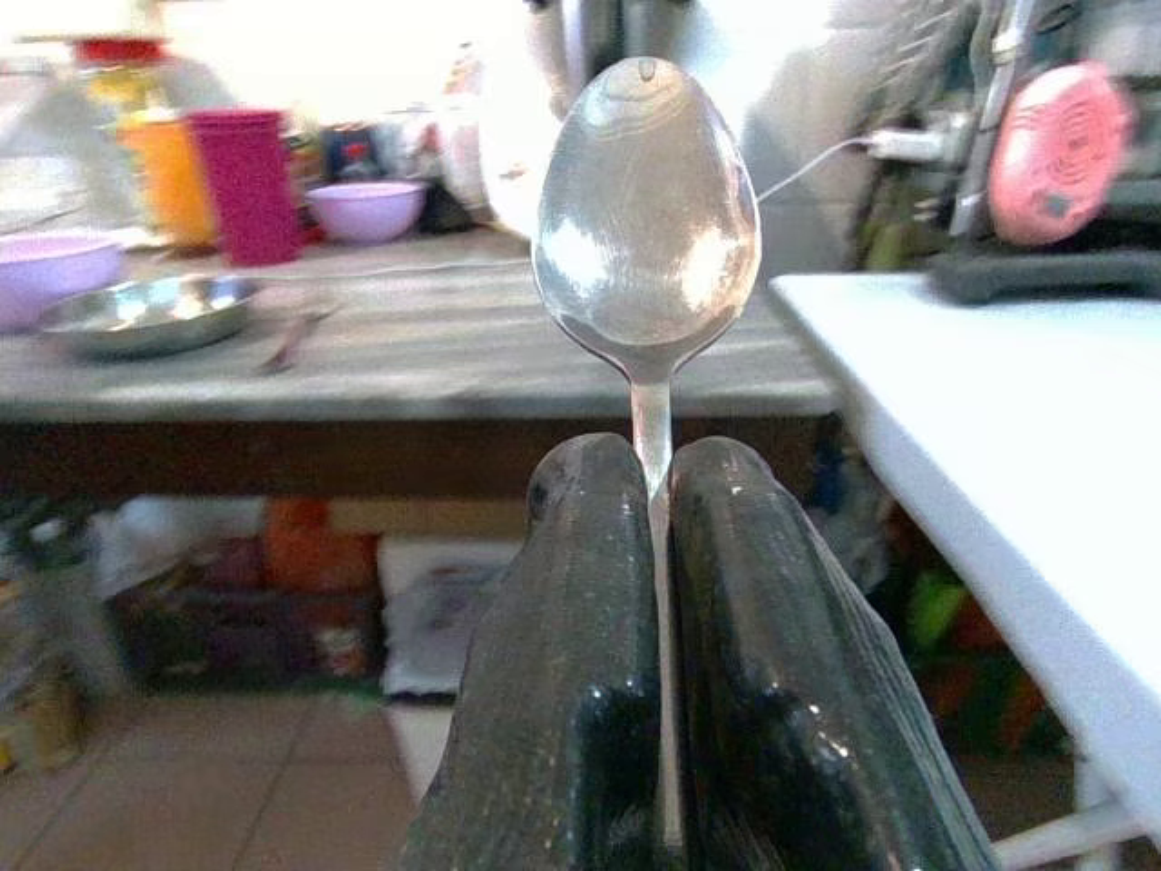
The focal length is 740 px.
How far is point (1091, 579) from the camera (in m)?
0.259
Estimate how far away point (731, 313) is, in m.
0.119
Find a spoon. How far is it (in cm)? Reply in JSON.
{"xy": [646, 245], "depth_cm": 12.1}
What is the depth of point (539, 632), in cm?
6.0
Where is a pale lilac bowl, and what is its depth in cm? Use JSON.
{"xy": [360, 209], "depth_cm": 85.1}
